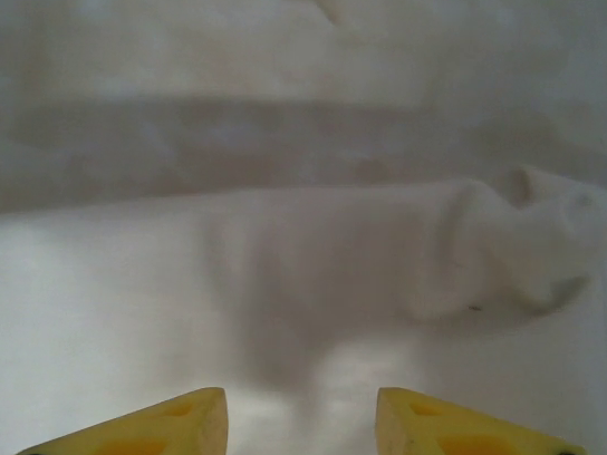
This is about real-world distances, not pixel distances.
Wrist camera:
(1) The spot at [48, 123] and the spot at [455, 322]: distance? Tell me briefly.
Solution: Somewhere around 18.3cm.
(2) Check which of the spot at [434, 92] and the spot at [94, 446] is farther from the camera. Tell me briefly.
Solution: The spot at [434, 92] is more distant.
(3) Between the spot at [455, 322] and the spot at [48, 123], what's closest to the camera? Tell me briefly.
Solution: The spot at [455, 322] is nearer.
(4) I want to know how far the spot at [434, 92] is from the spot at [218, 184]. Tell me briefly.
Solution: Straight line: 8.0cm.
